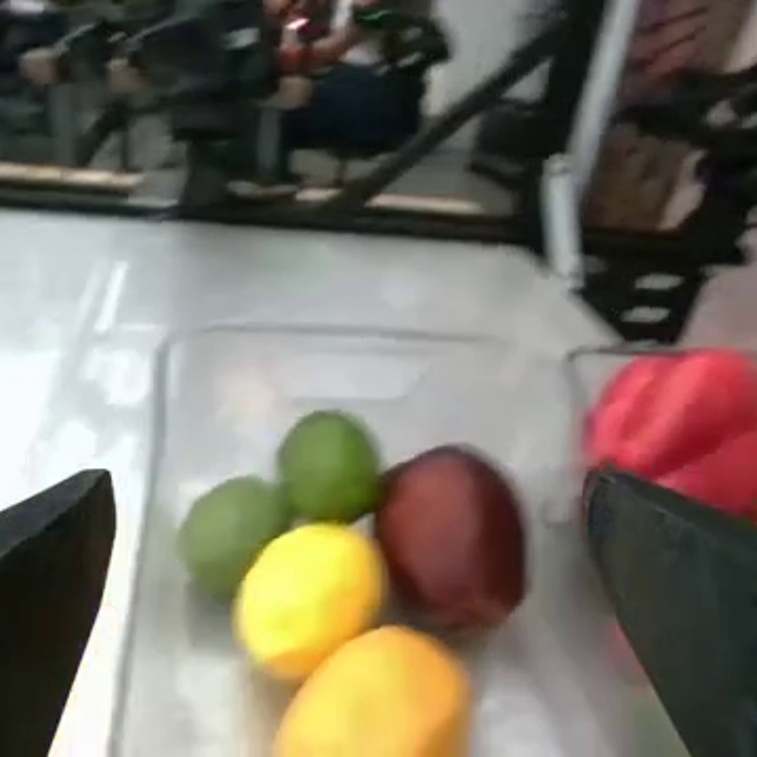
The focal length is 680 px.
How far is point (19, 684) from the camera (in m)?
0.077
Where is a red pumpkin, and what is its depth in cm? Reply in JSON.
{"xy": [680, 419], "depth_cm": 26.9}
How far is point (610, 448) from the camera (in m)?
0.276
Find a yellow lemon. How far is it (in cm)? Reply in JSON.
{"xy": [310, 591], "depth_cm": 23.9}
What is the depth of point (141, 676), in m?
0.264
